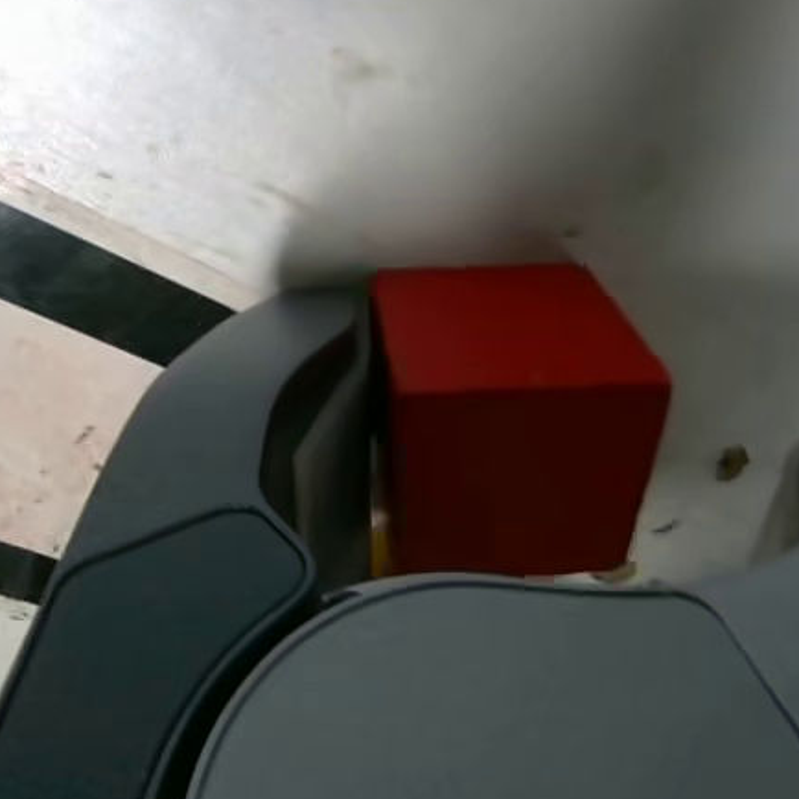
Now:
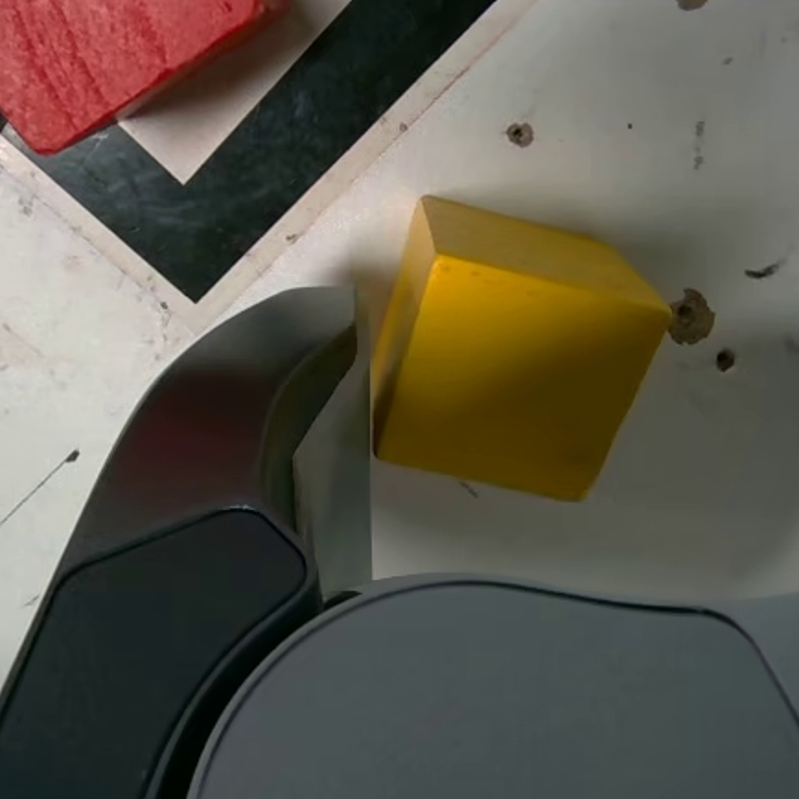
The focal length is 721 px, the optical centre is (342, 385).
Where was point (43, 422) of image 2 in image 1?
hidden
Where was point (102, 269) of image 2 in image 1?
hidden
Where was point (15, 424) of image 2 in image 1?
hidden
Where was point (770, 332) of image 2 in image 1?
[715, 551]
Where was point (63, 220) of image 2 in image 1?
hidden
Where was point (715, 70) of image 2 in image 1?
hidden
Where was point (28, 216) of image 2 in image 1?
hidden
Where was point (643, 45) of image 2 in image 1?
hidden
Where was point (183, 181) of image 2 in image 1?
hidden
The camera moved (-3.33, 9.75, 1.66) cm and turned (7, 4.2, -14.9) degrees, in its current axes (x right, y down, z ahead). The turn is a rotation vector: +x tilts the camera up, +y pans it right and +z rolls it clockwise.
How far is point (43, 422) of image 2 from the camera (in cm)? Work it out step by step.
Match in image 1: hidden, so can't triangulate
Depth ≈ 17.6 cm
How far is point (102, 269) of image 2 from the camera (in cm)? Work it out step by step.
Match in image 1: hidden, so can't triangulate
Depth ≈ 15.9 cm
